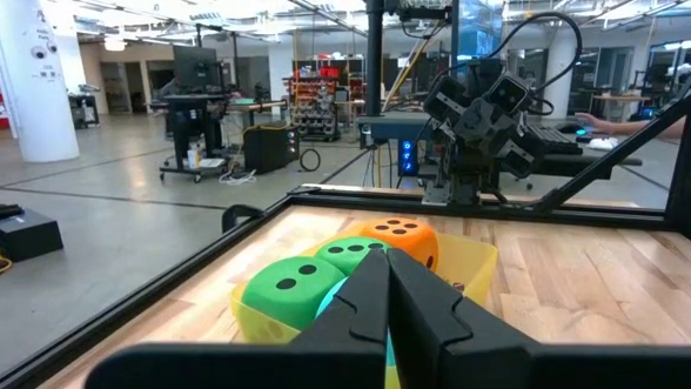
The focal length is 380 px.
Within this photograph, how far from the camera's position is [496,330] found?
6.1 cm

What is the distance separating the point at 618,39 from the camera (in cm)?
503.6

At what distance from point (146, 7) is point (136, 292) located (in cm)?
666.5

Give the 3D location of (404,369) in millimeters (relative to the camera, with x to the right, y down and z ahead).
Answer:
(13, 38, 83)

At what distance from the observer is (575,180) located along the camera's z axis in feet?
2.214

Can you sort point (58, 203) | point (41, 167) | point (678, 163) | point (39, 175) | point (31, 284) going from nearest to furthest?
point (678, 163), point (31, 284), point (58, 203), point (39, 175), point (41, 167)

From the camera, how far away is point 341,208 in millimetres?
798

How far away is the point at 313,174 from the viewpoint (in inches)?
188.62

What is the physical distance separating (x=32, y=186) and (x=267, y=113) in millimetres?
3085

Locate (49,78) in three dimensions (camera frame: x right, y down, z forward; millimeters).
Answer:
(-3837, -1511, 4962)

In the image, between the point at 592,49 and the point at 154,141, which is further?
the point at 154,141

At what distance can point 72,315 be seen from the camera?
2.018m

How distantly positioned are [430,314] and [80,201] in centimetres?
470.1

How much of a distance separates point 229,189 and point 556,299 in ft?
13.496

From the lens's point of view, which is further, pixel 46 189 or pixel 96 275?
pixel 46 189

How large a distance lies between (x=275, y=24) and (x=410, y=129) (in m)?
5.352

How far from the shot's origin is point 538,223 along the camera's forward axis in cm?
68.9

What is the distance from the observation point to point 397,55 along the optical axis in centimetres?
459.9

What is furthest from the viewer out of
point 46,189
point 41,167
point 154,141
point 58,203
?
point 154,141

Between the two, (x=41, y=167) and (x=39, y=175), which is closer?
(x=39, y=175)

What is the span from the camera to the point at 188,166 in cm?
476.7

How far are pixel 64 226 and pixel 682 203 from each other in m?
3.988

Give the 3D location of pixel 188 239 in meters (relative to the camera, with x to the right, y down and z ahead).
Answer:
(-1.216, 0.346, 2.965)
